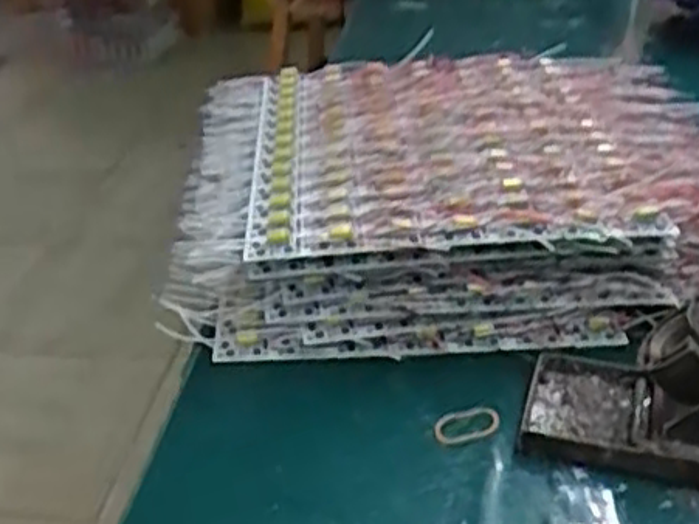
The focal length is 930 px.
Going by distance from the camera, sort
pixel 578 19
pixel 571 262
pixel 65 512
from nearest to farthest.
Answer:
pixel 571 262
pixel 578 19
pixel 65 512

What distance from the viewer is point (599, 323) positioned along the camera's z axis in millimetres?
535

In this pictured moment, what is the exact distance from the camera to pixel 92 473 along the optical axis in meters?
1.535

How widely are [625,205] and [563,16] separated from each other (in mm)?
680

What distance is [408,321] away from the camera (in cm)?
53.3

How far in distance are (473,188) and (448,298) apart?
64 mm

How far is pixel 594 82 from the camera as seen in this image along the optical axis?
640mm

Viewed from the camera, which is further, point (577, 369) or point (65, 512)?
point (65, 512)

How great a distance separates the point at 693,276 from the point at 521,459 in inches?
6.44

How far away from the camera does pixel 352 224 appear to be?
1.654 feet

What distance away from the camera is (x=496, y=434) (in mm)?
470

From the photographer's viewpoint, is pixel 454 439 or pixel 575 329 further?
pixel 575 329

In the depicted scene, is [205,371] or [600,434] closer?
[600,434]

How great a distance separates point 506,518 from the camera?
1.404 ft

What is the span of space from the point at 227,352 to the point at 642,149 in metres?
0.288

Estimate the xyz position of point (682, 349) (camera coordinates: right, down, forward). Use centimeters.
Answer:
(15.3, 4.0, 42.1)

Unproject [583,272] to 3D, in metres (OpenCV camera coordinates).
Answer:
(0.133, 0.006, 0.525)

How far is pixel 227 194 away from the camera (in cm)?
58.4

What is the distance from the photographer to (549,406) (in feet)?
1.573

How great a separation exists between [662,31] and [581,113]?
0.465 meters

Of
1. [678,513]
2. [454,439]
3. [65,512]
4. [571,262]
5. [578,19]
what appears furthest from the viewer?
[65,512]

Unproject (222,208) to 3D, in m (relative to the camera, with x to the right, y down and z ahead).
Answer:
(-0.075, -0.032, 0.554)

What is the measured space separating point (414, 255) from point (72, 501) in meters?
1.157
